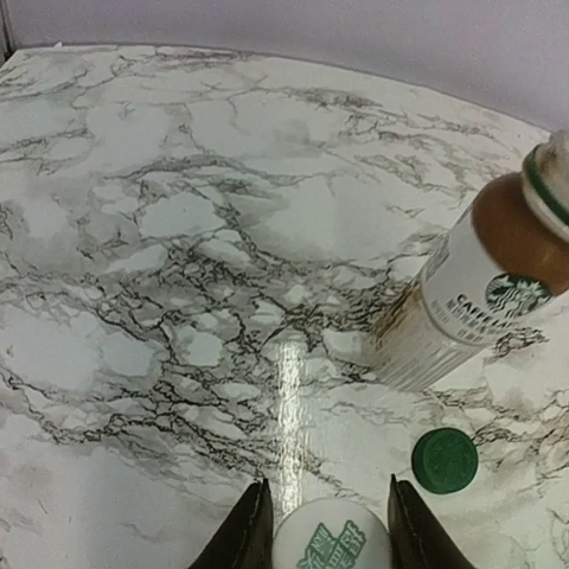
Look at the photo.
[request] If the dark green cap near <443, 459> is the target, is a leftward correction in the camera view the wrong move?
[reply] Yes.
[request] After mirroring the image horizontally, which of the two has the larger x coordinate, the dark green cap near <443, 459> or the white cap near <332, 543>?
[reply] The white cap.
